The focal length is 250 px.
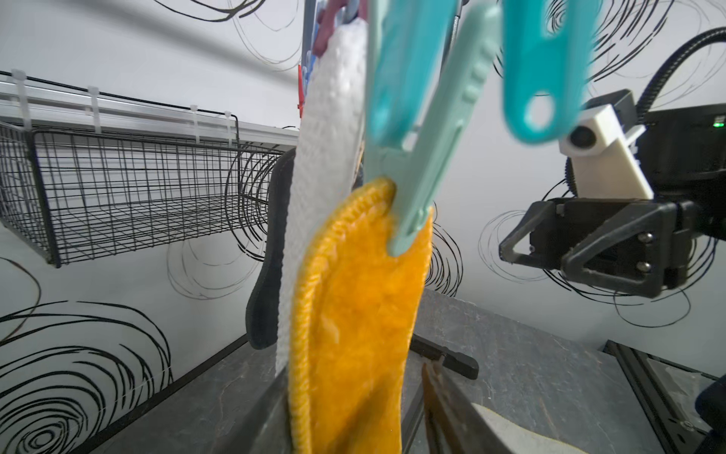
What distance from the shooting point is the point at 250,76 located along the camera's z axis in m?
0.460

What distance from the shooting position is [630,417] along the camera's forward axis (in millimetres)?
451

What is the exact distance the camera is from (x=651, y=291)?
19.0 cm

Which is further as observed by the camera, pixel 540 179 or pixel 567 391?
pixel 540 179

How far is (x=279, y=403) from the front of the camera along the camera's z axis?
6.9 centimetres

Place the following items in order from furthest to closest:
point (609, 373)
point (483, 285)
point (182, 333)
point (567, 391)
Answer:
point (483, 285) > point (609, 373) > point (567, 391) > point (182, 333)

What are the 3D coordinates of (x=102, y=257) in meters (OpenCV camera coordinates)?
(-0.356, 0.036, 0.349)

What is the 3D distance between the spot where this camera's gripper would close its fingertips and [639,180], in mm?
269

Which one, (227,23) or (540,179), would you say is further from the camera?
(540,179)

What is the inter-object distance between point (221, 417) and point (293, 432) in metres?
0.427

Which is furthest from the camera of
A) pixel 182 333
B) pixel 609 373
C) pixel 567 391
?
pixel 609 373

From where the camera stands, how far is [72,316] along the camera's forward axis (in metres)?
0.332

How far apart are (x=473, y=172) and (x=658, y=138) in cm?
49.3

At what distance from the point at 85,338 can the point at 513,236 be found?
21.66 inches

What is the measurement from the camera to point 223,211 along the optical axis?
49.0 cm

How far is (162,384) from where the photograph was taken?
1.435 feet

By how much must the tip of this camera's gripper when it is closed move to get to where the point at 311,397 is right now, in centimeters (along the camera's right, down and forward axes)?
(-1.3, -0.8, -2.7)

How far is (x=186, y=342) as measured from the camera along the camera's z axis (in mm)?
469

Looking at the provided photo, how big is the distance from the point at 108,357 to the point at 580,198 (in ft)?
2.063

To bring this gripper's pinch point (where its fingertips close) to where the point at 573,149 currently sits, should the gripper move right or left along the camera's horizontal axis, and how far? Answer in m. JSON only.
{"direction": "right", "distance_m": 0.184}

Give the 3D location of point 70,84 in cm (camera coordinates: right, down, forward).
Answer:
(-32.2, -15.1, 28.0)

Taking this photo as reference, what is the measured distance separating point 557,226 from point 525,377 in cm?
40.8

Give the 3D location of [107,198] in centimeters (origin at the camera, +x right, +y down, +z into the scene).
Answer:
(-33.0, -3.8, 32.9)

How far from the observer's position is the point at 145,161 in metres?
0.351

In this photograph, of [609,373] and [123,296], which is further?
[609,373]

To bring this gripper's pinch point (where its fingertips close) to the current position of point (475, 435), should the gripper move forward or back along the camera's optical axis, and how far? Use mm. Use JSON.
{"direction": "back", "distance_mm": 35}

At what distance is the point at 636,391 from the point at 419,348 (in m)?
0.431
